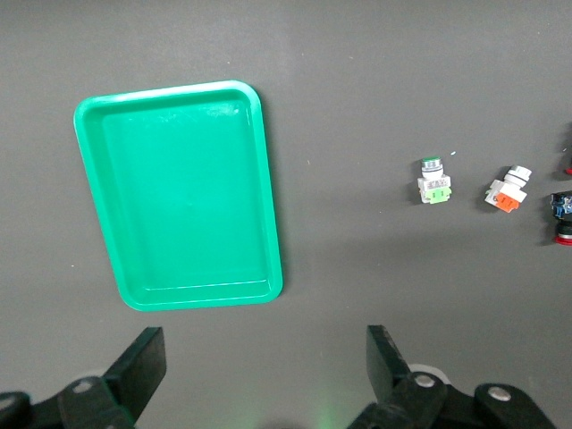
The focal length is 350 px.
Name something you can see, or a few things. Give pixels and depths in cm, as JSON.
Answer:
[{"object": "green tray", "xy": [180, 192], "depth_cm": 52.7}]

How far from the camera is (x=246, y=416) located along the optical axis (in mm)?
650

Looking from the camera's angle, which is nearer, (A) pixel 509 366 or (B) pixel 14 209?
(B) pixel 14 209

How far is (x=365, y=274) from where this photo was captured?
555mm

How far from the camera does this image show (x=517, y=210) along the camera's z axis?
515 mm

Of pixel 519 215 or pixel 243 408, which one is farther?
pixel 243 408

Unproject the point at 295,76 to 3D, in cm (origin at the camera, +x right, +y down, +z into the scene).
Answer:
(0.9, -19.5, 47.4)

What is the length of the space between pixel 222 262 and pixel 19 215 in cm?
33.4

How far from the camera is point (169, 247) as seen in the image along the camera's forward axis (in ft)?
1.815

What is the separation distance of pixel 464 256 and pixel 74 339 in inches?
26.77

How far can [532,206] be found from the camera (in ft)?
1.681

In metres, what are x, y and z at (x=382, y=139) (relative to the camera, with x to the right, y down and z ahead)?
(0.133, -0.112, 0.494)

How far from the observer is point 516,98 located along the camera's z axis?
471 millimetres

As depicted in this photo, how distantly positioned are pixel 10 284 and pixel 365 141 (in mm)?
632

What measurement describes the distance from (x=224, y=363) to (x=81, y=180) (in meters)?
0.386

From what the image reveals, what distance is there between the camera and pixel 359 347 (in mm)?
595

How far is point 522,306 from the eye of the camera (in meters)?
0.560
